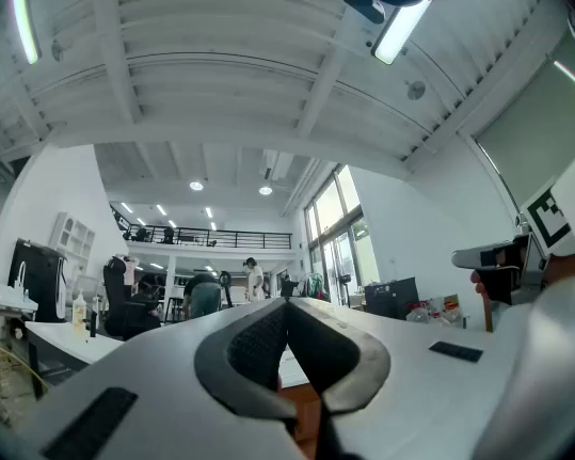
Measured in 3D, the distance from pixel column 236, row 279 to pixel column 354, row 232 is 5.632 metres.
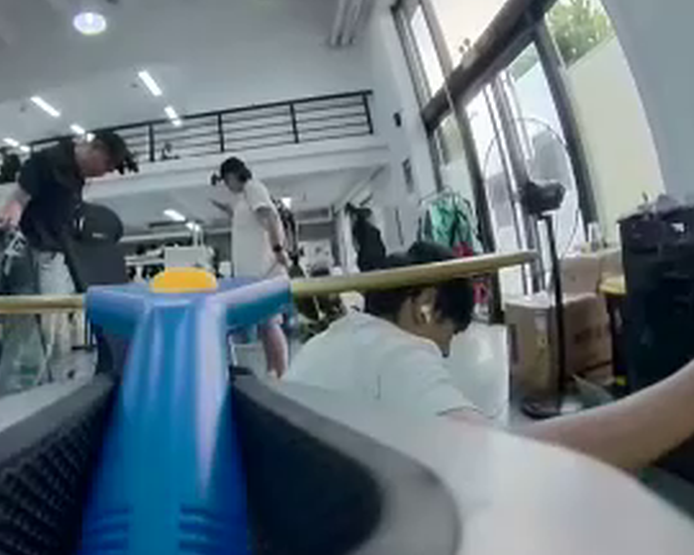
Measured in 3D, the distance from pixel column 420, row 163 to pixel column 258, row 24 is 3.463 metres.
